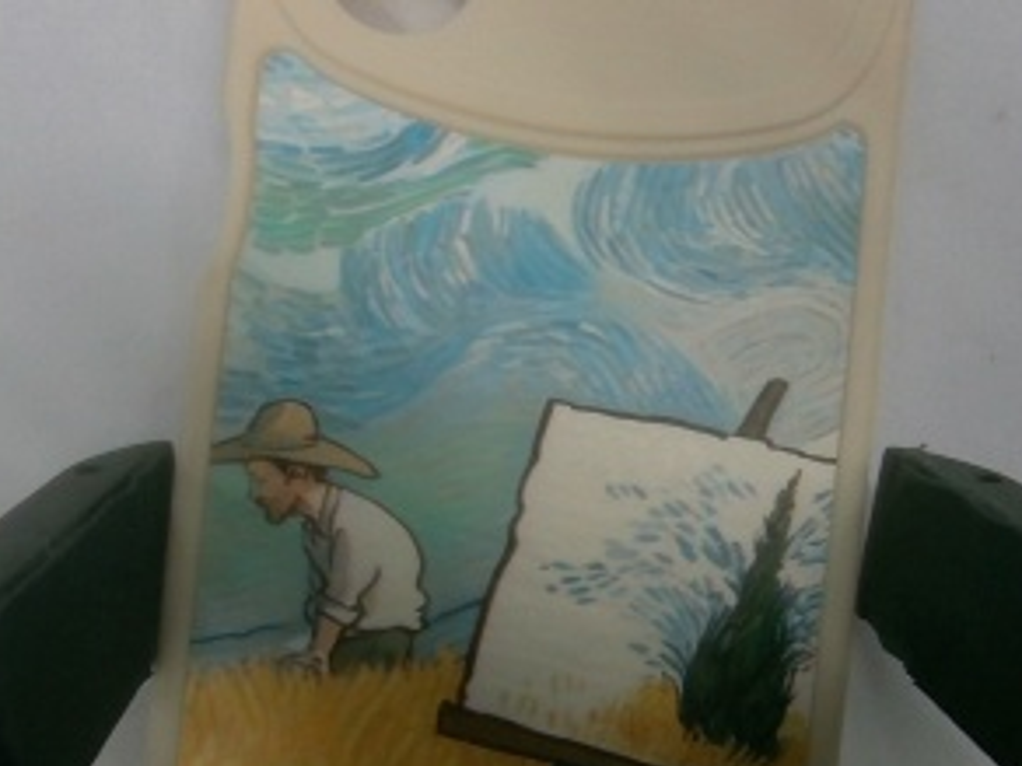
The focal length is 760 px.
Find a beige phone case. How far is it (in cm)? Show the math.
Position in the image: (526, 463)
Opposite edges: (193, 388), (869, 446)
Apparent size = √((869 - 193)² + (446 - 388)²) = 678 px
True size ≈ 7.4 cm
Depth = focal length · true size / apparent size = 760 · 7.4 / 678 = 8.3 cm
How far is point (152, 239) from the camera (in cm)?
10.4
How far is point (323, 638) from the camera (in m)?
0.078
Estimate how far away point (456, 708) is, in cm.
7.8
